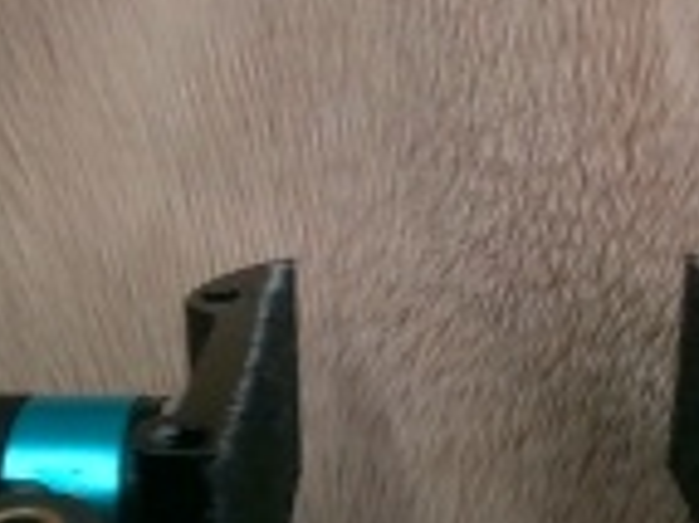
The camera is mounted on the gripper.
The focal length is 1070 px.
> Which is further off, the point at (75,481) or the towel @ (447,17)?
the towel @ (447,17)
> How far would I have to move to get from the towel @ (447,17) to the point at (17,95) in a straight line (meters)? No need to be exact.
0.07m
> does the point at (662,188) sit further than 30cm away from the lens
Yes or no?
no
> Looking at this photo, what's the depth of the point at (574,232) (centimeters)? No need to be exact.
16cm
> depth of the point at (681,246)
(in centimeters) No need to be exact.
15cm
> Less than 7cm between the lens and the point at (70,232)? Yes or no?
no
